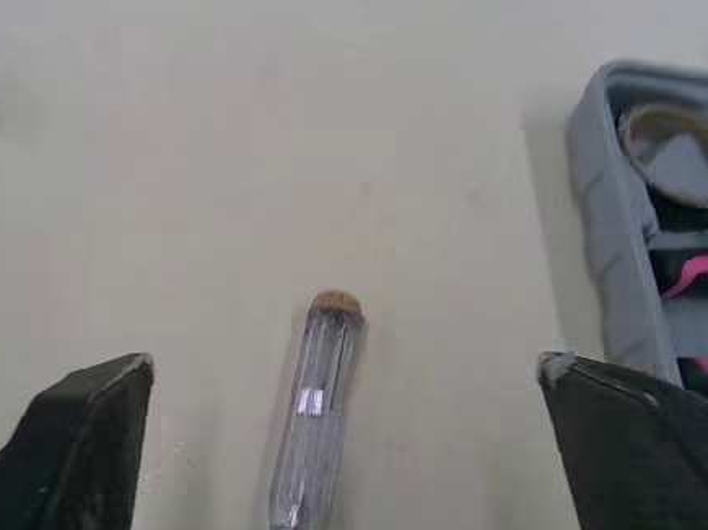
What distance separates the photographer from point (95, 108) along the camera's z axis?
0.172m

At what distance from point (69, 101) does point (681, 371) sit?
169 millimetres

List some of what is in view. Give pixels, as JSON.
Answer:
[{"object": "clear-handled screwdriver", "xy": [306, 451]}]

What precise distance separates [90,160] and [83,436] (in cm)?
11.5

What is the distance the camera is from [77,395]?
73 millimetres

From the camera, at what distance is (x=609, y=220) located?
17.3 centimetres

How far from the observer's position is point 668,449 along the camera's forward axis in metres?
0.070

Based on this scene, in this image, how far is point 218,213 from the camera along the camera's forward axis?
6.52 inches

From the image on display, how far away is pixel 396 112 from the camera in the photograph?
0.639 ft

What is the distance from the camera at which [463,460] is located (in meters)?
0.148

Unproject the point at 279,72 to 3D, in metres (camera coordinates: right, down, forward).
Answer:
(-0.022, -0.057, 0.193)

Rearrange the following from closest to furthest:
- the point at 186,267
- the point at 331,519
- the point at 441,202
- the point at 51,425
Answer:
the point at 51,425 < the point at 331,519 < the point at 186,267 < the point at 441,202

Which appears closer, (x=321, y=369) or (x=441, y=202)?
(x=321, y=369)

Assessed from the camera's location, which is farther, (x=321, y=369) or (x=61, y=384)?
(x=321, y=369)

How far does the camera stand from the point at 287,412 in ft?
0.474

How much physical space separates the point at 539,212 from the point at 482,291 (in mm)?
33

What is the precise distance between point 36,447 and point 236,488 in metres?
0.076

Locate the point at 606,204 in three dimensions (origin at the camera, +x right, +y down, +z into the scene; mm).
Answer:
(65, -15, 175)
